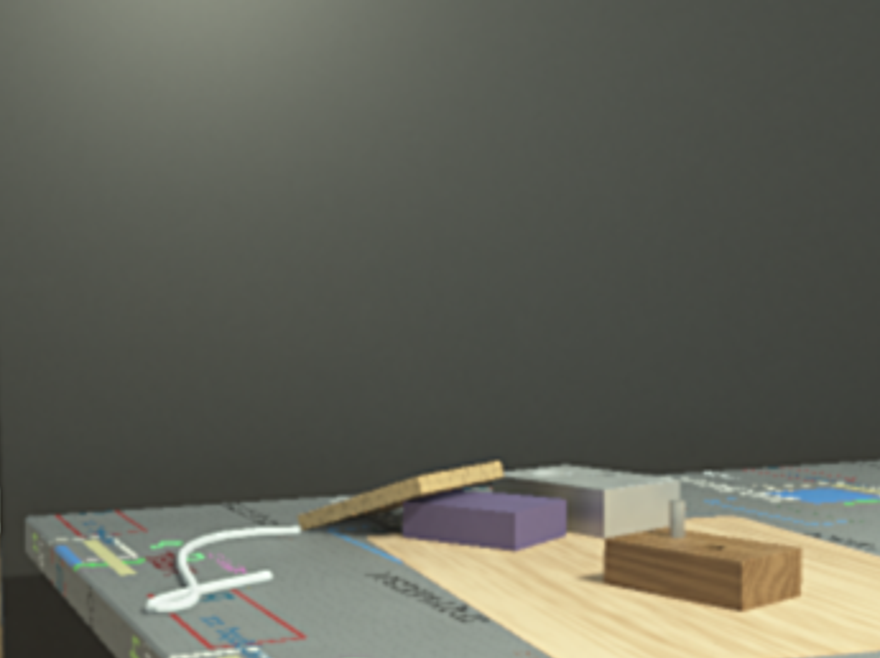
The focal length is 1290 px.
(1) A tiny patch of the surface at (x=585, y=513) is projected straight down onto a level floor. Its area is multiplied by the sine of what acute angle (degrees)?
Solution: 0 deg
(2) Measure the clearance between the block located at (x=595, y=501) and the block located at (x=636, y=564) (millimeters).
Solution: 111 mm
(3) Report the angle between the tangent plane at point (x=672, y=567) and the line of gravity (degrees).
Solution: 0 deg
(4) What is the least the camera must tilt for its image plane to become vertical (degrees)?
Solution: 1 deg
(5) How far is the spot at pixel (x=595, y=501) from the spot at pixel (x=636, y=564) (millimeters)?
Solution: 172 mm
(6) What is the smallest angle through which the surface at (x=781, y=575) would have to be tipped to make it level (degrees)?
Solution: 90 deg
